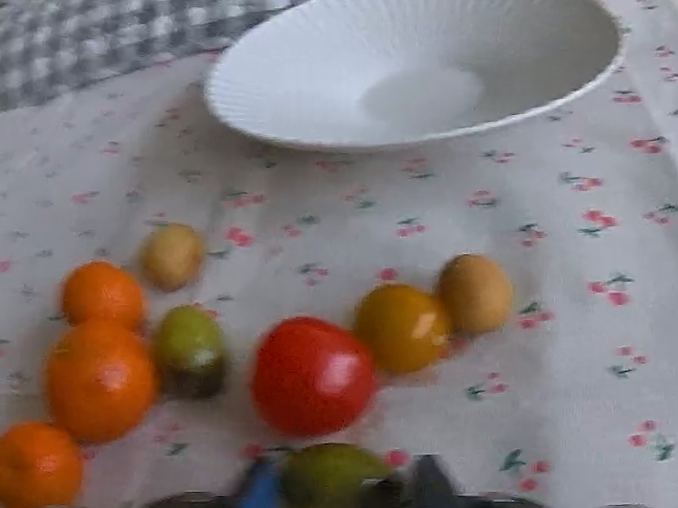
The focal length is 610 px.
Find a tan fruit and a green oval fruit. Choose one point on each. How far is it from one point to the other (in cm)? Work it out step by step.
Tan fruit: at (477, 293), depth ≈ 19.5 cm
Green oval fruit: at (187, 340), depth ≈ 20.6 cm
Offset across the image ≈ 9.9 cm
Depth offset = 20.6 - 19.5 = 1.1 cm
Distance = sqrt(offset across the image^2 + depth offset^2) = sqrt(9.9^2 + 1.1^2) = 10.0 cm
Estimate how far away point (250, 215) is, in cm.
27.7
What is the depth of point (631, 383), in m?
0.178
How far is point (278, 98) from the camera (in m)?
0.307
